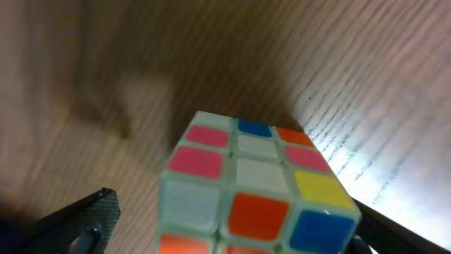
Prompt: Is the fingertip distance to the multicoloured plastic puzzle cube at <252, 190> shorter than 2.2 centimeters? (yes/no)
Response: no

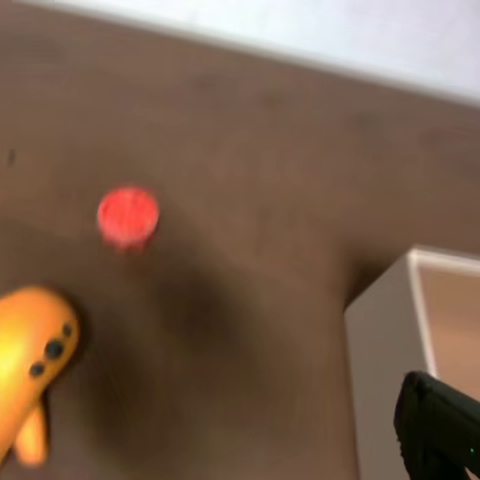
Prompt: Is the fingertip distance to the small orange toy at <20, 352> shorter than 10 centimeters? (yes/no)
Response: no

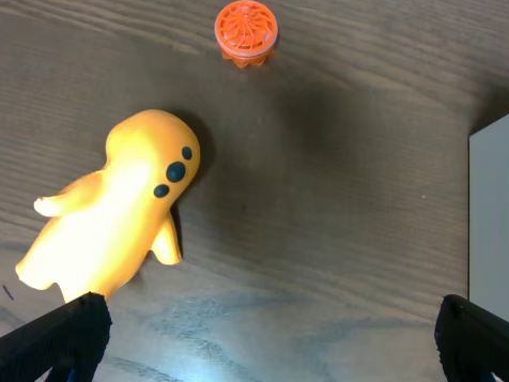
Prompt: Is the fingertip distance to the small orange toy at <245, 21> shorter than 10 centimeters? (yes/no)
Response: no

